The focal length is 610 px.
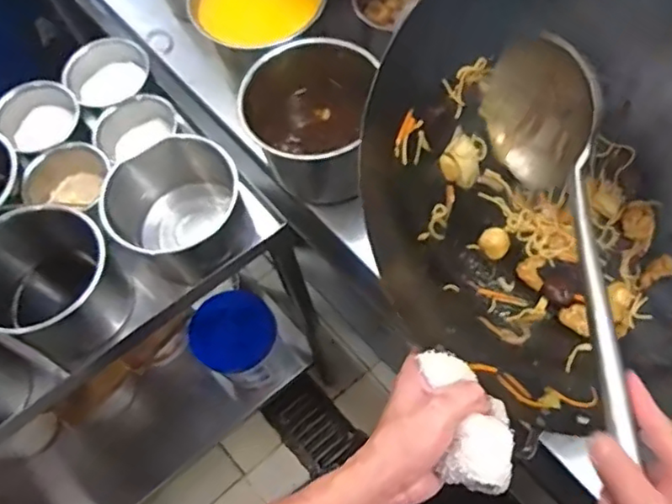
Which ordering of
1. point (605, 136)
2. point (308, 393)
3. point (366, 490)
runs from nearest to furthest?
point (366, 490), point (605, 136), point (308, 393)

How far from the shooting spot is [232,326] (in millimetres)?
1251

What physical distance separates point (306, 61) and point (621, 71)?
39.1cm

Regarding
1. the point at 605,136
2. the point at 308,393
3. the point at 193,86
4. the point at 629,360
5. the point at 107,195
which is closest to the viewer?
the point at 629,360

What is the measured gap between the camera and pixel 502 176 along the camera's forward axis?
2.137ft

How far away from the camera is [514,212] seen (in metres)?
0.645

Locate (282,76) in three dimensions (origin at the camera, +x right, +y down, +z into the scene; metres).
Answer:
(-0.063, -0.222, 0.831)

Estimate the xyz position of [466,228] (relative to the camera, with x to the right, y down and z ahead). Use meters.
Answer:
(0.138, -0.023, 0.624)

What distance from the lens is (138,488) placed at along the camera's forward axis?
4.562 ft

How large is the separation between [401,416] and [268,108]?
530 millimetres

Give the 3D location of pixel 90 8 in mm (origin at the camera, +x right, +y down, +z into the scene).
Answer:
(-566, -563, 1587)

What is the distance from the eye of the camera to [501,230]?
0.626 m

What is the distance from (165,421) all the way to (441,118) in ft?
3.683

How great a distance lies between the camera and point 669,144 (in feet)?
2.139

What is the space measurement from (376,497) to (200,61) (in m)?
0.791

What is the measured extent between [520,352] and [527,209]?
164 mm

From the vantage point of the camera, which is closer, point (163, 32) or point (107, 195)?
point (107, 195)

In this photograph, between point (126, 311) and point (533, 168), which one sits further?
point (126, 311)

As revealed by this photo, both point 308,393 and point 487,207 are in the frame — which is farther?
point 308,393

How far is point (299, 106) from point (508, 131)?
327 millimetres

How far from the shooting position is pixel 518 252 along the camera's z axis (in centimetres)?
63.8

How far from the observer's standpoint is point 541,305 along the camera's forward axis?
2.046ft

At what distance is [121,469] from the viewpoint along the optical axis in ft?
4.643
